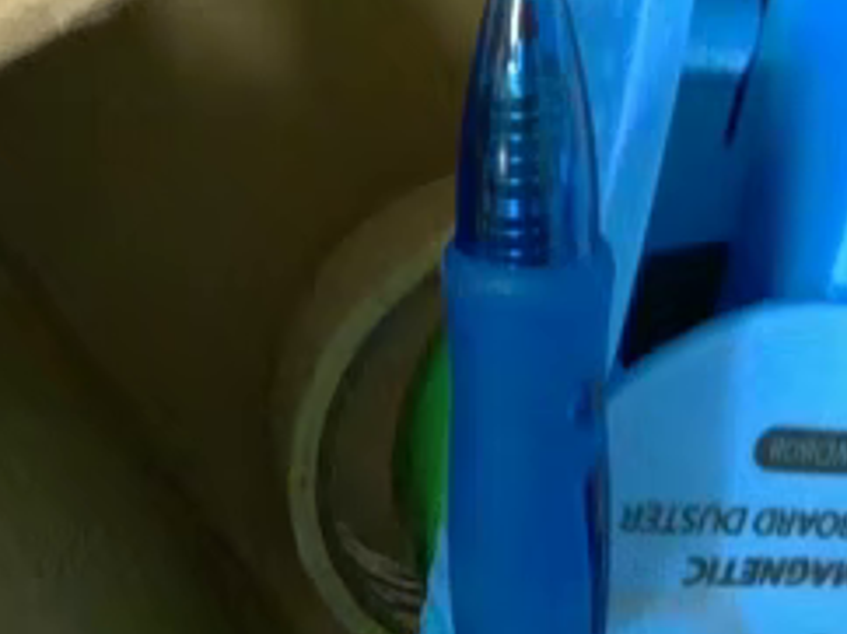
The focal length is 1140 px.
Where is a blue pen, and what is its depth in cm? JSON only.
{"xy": [526, 257], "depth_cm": 7.1}
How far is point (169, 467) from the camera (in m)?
0.192
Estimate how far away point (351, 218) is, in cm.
18.8
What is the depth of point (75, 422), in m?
0.166
